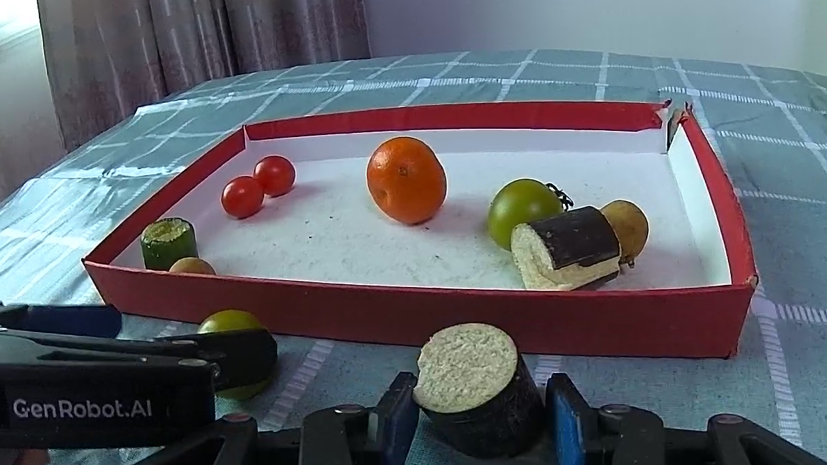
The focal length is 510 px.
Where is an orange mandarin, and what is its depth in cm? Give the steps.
Pixel: (407, 179)
Edge pixels: (384, 142), (429, 220)
Apparent size = √((429 − 384)² + (220 − 142)²) = 90 px
Physical size ≈ 4.7 cm
Distance = focal length × physical size ÷ apparent size = 510 × 4.7 ÷ 90 = 26.6 cm
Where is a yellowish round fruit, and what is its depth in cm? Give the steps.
Pixel: (628, 226)
Edge pixels: (617, 199), (640, 253)
Apparent size = √((640 − 617)² + (253 − 199)²) = 59 px
Physical size ≈ 2.5 cm
Distance = focal length × physical size ÷ apparent size = 510 × 2.5 ÷ 59 = 21.6 cm
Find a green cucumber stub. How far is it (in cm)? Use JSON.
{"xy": [168, 243], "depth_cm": 22.9}
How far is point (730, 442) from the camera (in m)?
0.08
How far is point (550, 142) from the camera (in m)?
0.33
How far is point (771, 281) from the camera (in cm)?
20.9
